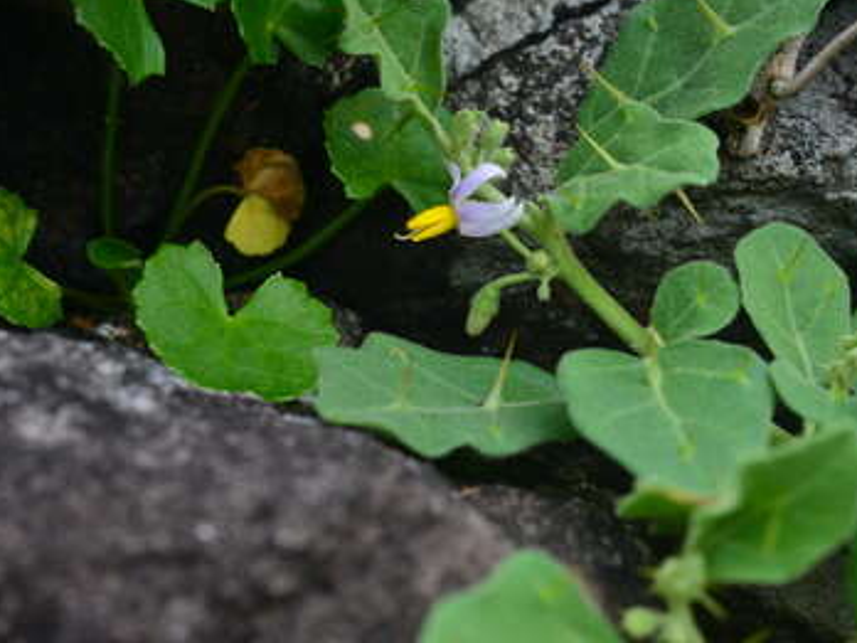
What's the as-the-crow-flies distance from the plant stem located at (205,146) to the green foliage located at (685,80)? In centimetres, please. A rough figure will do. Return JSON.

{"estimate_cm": 8}

